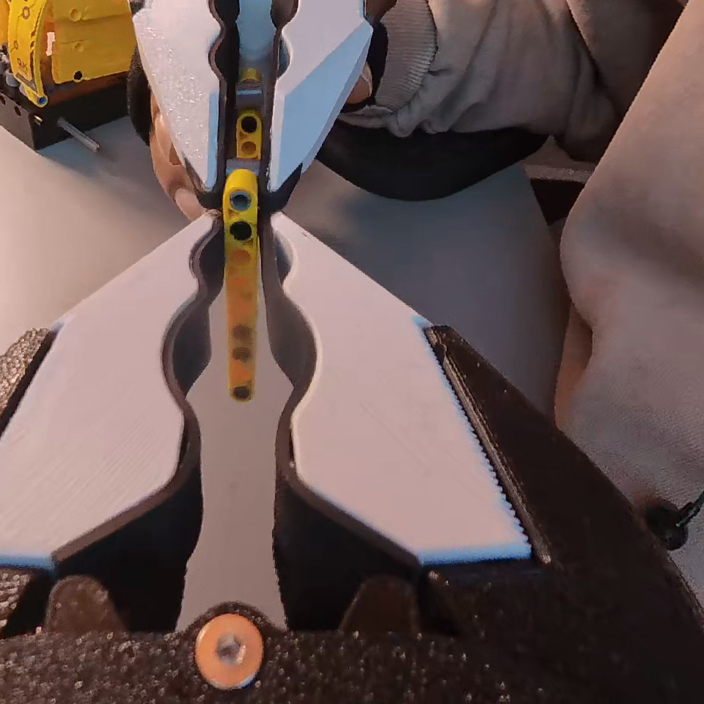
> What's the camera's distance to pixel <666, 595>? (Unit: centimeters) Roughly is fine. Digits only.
7
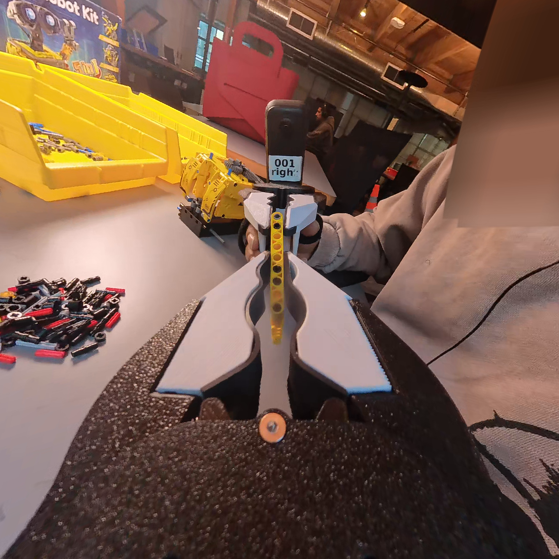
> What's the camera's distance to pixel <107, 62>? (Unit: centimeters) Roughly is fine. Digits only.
53
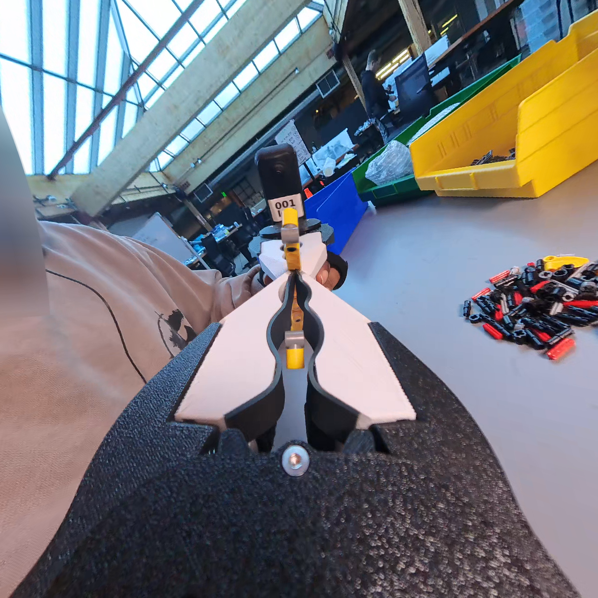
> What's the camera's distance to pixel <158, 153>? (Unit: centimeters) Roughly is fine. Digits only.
493
